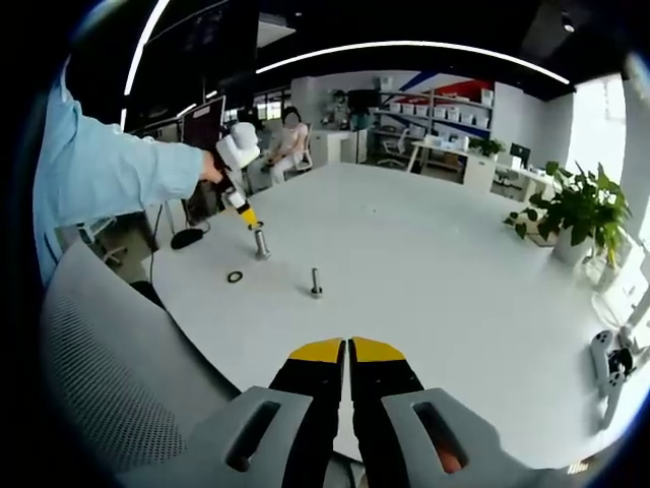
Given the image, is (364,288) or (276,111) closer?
(364,288)

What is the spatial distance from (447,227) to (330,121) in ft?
16.987

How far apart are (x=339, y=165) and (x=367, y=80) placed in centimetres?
519.3

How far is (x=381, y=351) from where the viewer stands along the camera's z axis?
92mm

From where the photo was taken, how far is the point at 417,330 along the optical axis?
0.303 meters

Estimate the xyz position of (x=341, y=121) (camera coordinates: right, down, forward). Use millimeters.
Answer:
(36, -2917, 4566)

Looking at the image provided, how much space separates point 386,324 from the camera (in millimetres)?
318

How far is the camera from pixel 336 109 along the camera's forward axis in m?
4.632

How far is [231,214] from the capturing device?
67.2 centimetres

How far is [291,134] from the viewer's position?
7.581ft

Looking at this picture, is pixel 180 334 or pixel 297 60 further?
pixel 297 60

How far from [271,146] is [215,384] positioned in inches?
114.75

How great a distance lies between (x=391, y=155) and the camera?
4594mm

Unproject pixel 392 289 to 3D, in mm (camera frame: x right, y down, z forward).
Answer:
(97, 85, 384)

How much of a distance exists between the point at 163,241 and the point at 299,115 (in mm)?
2096

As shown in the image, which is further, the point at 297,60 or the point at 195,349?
the point at 297,60

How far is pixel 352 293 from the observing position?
1.243 feet

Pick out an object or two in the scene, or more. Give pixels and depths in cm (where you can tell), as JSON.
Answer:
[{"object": "smaller bolt", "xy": [316, 283], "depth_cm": 35.7}, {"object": "potted plant", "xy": [581, 208]}, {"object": "white round table", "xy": [437, 254], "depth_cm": 47.2}, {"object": "upright threaded stud", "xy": [262, 244], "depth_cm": 44.7}]
